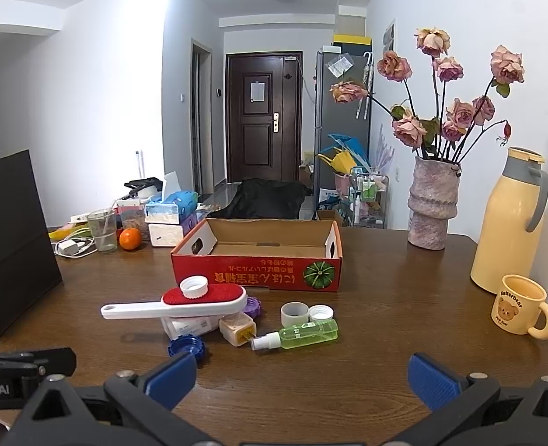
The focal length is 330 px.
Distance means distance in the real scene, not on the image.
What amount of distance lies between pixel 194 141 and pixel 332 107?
70.03 inches

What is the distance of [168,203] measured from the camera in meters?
0.805

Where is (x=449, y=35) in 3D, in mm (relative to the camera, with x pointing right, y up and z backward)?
(747, 893, -1141)

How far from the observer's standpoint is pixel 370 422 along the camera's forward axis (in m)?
0.314

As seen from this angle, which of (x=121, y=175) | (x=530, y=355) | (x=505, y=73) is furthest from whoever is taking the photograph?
(x=121, y=175)

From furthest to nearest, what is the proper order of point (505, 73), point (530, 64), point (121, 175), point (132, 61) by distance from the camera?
point (121, 175), point (132, 61), point (530, 64), point (505, 73)

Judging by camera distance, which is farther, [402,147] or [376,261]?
[402,147]

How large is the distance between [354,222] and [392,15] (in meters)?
1.725

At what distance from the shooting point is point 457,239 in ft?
2.876

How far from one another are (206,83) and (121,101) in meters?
1.597

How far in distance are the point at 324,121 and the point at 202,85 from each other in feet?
6.468

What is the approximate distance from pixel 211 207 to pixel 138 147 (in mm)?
1099

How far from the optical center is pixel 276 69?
4658 millimetres

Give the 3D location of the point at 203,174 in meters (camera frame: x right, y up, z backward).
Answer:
(-0.955, 0.672, -4.344)

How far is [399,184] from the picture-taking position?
2.058m

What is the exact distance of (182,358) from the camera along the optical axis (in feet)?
0.376

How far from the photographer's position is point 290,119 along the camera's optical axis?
4890 mm

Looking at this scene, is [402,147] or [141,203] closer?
[141,203]

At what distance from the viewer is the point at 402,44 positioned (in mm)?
1868

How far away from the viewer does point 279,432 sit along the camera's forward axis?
310 millimetres

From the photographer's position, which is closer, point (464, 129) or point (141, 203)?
point (464, 129)

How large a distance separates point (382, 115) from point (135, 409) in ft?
9.429

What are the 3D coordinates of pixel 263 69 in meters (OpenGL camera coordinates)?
(-0.196, 2.397, -4.673)
